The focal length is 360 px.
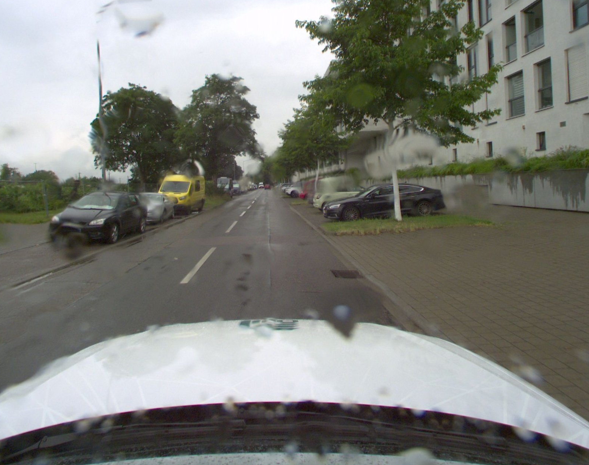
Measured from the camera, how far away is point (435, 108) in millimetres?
10063

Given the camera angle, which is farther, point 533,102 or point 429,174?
point 429,174

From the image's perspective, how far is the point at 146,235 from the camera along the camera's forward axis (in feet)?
41.6

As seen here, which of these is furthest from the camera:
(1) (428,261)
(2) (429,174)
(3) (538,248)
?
(2) (429,174)

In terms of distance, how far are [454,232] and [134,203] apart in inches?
415

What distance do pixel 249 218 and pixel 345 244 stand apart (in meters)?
8.65

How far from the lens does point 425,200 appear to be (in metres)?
14.5

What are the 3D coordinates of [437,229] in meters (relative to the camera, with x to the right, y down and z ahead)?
(4.08, -0.15, 10.92)

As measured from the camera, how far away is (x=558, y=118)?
1667 centimetres

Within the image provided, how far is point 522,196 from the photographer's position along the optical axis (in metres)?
15.1

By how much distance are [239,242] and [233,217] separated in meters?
8.59

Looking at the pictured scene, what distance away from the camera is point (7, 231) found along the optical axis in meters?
12.9

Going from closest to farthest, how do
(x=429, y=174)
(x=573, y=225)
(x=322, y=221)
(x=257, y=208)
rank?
1. (x=573, y=225)
2. (x=322, y=221)
3. (x=429, y=174)
4. (x=257, y=208)

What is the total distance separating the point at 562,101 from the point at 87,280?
19.6 meters

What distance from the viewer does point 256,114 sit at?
127 feet

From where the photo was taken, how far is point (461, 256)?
743cm

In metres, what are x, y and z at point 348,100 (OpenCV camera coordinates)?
(1.44, -3.59, 9.65)

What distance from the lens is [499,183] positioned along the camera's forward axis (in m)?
16.4

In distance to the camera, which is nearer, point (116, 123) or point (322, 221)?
point (322, 221)

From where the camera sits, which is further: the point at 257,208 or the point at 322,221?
the point at 257,208

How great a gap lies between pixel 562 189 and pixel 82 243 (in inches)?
606

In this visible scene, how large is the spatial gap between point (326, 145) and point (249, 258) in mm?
21696

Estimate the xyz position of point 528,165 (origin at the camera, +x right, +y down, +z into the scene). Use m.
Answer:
(9.03, -2.66, 14.66)
